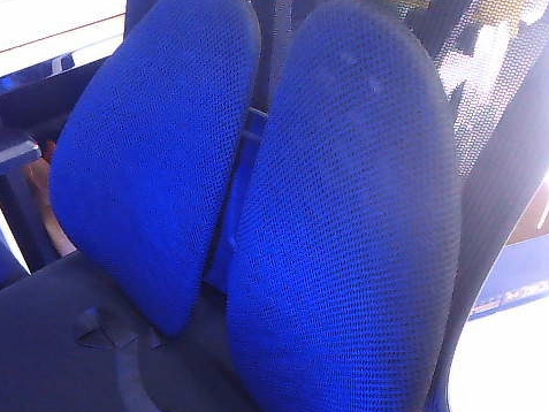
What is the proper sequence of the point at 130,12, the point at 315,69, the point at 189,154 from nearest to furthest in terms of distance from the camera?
the point at 315,69 → the point at 189,154 → the point at 130,12

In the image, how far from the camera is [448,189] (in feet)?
0.892

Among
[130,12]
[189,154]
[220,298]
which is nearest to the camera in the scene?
[189,154]

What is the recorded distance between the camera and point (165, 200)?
46.1 cm

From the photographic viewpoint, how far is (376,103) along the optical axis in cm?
28.7

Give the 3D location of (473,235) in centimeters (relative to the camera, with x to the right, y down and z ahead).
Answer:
(11.8, 1.8, 31.9)

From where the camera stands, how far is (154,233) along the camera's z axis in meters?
0.490

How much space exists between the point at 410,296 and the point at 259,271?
146 mm

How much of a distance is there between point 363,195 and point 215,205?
0.516 feet

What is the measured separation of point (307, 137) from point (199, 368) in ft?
1.051

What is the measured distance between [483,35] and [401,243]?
14.3 cm

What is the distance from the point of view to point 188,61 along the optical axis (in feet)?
1.300

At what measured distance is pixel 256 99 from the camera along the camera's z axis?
1.482ft

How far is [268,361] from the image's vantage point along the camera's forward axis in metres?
0.440

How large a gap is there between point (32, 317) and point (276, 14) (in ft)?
1.389

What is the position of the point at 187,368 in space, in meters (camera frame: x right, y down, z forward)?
(-0.093, 0.172, 0.546)

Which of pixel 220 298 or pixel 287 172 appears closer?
pixel 287 172

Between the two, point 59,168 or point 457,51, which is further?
point 59,168

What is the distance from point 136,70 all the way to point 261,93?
106mm

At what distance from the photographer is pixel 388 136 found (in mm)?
287

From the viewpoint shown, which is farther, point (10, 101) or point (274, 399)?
point (10, 101)

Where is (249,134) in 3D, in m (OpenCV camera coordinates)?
(-0.021, -0.060, 0.439)

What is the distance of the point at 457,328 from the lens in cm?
32.9
